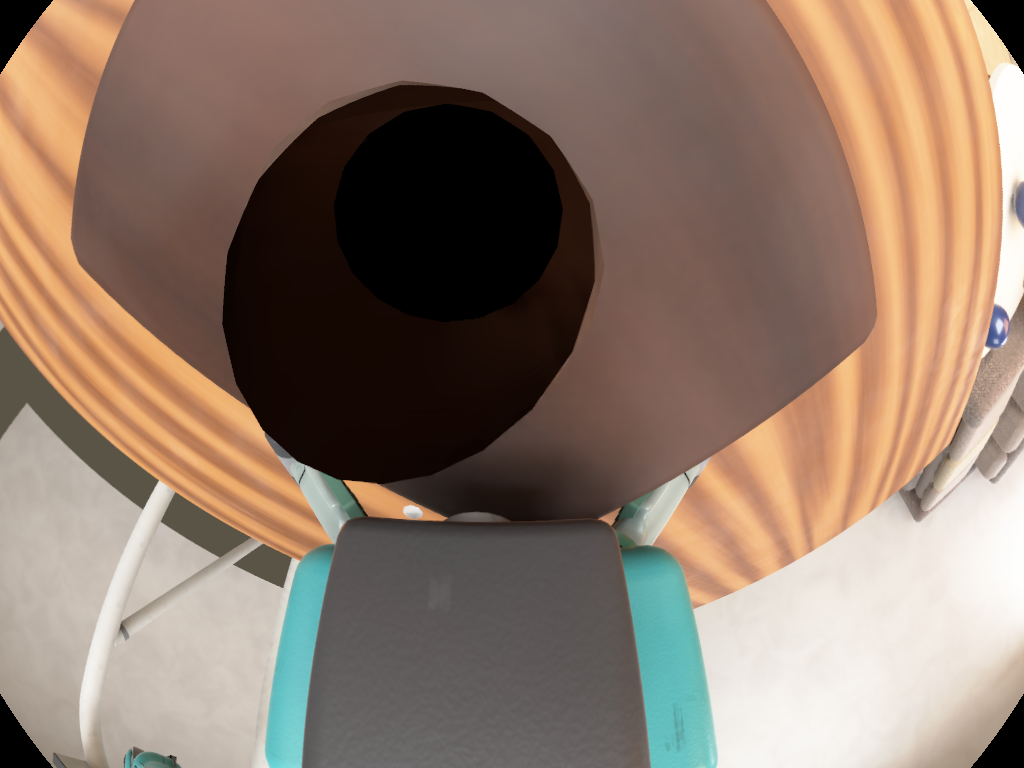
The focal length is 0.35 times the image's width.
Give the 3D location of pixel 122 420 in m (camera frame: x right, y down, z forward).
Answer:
(-0.301, 0.028, 0.160)

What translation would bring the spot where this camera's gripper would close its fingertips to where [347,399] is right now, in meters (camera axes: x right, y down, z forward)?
(-0.007, 0.012, -0.109)

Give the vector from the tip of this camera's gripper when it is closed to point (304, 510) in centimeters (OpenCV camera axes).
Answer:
(-14.0, 10.0, 7.9)

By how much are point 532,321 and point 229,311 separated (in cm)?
2.5

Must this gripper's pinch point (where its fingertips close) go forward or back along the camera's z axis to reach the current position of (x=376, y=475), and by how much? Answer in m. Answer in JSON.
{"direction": "back", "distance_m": 0.117}

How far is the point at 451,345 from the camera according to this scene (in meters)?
0.04

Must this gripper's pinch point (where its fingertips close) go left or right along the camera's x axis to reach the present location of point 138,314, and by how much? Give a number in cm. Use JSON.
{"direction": "left", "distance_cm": 5.5}

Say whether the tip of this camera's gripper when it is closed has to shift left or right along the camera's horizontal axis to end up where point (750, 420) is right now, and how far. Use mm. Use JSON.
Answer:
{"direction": "right", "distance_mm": 49}

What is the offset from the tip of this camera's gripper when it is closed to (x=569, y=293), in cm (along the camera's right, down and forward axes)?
(1.1, 0.3, -10.8)

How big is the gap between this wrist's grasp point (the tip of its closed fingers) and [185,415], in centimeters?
19.6

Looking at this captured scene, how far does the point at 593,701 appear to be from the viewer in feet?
0.07

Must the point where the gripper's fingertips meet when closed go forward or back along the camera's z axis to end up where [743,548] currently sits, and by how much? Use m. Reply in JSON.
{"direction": "forward", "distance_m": 0.158}

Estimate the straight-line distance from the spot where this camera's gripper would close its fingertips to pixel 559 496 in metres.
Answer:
0.08

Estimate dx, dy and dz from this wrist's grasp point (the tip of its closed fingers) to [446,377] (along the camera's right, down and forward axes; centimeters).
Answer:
(0.1, 1.0, -10.3)

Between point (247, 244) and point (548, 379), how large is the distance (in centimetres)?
2.3

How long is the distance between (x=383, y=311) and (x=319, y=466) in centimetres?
2.4

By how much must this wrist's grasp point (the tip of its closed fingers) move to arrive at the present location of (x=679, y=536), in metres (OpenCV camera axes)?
(0.141, 0.133, 0.115)

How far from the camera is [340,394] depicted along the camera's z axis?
1.06 inches

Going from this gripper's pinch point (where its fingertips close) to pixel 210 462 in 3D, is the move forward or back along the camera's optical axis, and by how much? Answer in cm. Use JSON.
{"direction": "forward", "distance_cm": 4.8}

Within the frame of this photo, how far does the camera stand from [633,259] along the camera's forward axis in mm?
36
